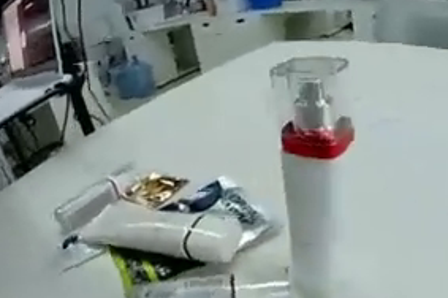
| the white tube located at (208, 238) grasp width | 0.039 metres |
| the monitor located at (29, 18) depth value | 0.627 metres |
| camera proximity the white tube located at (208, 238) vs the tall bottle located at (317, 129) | the tall bottle |
